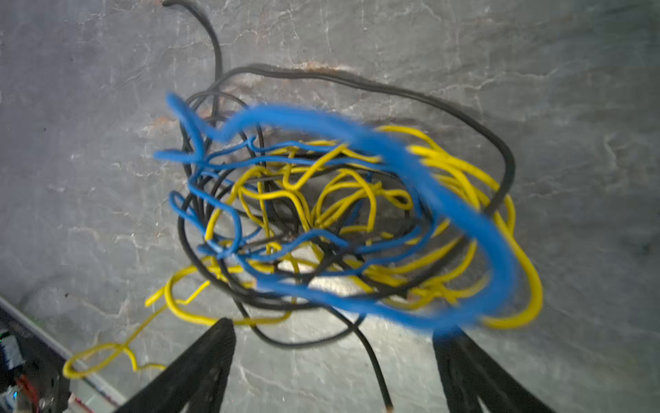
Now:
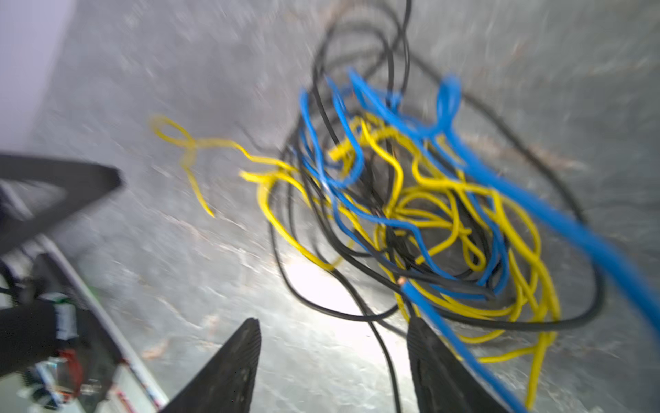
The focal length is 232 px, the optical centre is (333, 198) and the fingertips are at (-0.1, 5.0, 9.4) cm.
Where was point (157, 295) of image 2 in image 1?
[80, 301]
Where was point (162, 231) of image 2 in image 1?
[69, 243]
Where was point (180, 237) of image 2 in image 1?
[85, 243]
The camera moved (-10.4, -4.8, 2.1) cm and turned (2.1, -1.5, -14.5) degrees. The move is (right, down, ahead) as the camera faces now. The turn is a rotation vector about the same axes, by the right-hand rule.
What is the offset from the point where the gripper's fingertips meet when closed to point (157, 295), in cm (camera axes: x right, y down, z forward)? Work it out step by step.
Same point in image 1: (80, 301)
Lens distortion: small
Corrected for the turn = (80, 301) rotated by (-2.1, 1.5, 14.5) degrees = (72, 243)
Shift in x = 72 - 157 = -85 px
Pixels from centre = 72 - 333 = -261 px
Depth = (focal length · move right - pixels from centre · move ahead) / shift = (232 · (-10.4) - (-261) · 2.1) / (-85) = (-2412.8 - (-548.1)) / (-85) = -1864.7 / (-85) = 21.9 cm
Right of the camera ≈ -16.8 cm
Down from the camera ≈ 8.6 cm
Offset = (right, down, depth) - fingertips = (-16.8, 8.6, 21.9) - (-0.1, 5.0, 9.4) = (-16.7, 3.6, 12.5) cm
Between the fingers? no
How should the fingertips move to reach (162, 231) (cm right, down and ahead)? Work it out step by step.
Same point in image 1: (69, 243)
Lens distortion: small
Corrected for the turn = (69, 243) rotated by (-2.1, 1.5, 14.5) degrees = (78, 185)
Shift in x = 78 - 162 = -84 px
Pixels from centre = 78 - 333 = -255 px
Depth = (focal length · move right - pixels from centre · move ahead) / shift = (232 · (-10.4) - (-255) · 2.1) / (-84) = (-2412.8 - (-535.5)) / (-84) = -1877.3 / (-84) = 22.3 cm
Right of the camera ≈ -16.6 cm
Down from the camera ≈ 3.0 cm
Offset = (right, down, depth) - fingertips = (-16.6, 3.0, 22.3) - (-0.1, 5.0, 9.4) = (-16.5, -2.0, 12.9) cm
Between the fingers? no
